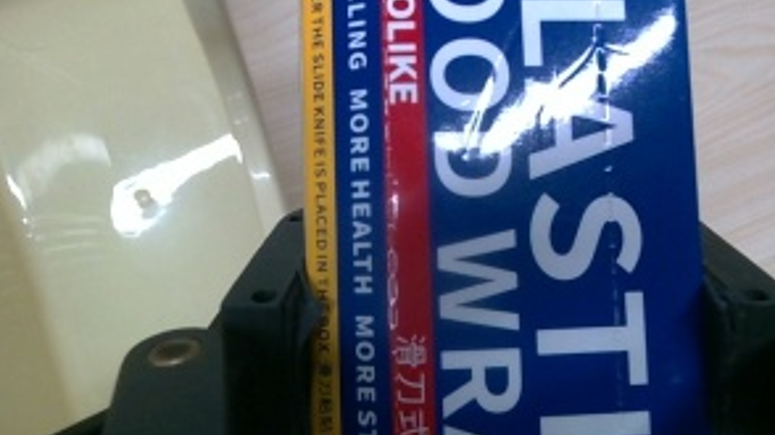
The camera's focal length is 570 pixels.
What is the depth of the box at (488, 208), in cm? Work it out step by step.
Actual size ≈ 5.4 cm
Edges: (318, 215), (697, 201)
Apparent size = √((697 - 318)² + (215 - 201)²) = 379 px
Depth = focal length · actual size / apparent size = 570 · 5.4 / 379 = 8.1 cm
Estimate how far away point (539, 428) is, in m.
0.078
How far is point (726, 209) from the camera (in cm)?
39.3
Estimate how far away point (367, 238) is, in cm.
8.0
